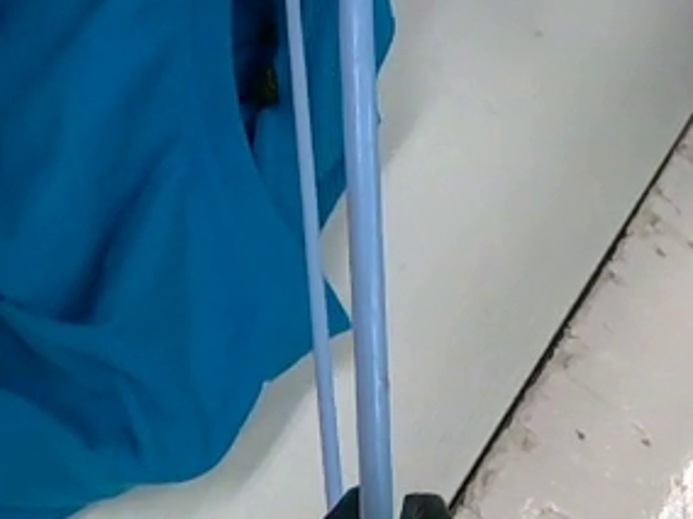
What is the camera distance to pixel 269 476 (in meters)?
0.40

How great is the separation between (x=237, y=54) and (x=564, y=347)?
20.2 centimetres

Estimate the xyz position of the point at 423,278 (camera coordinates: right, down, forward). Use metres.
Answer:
(0.036, 0.010, 0.450)

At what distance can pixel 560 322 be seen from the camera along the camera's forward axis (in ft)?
1.52

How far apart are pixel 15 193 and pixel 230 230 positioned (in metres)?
0.08

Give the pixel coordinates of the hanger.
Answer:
[357, 169]

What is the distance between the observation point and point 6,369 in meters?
0.34

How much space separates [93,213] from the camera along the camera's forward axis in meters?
0.36

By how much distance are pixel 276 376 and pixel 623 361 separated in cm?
18.3

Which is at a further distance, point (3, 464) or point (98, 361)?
point (98, 361)

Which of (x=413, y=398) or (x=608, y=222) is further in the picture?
(x=608, y=222)

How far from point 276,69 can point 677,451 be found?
0.862 feet

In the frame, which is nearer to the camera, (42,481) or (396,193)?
(42,481)

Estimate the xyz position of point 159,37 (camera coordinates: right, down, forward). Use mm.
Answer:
(-71, -84, 390)

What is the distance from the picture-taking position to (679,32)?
53.4cm

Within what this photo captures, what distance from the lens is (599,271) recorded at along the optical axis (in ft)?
1.58

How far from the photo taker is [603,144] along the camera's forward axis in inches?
19.65

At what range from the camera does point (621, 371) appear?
0.46 metres
